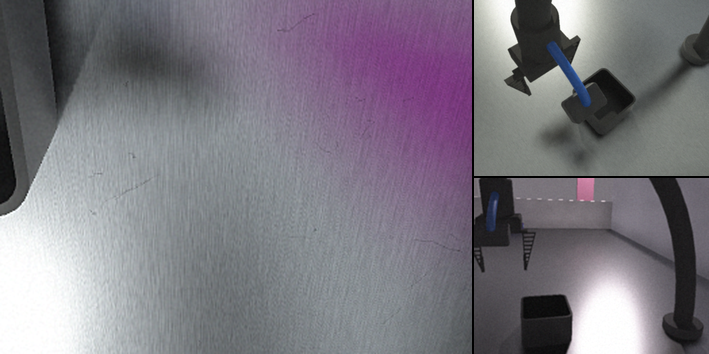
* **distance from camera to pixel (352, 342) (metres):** 0.29
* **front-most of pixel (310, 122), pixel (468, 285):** pixel (310, 122)
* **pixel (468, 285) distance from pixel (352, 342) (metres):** 0.07
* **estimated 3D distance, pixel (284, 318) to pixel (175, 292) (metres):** 0.06
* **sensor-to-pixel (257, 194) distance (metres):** 0.24
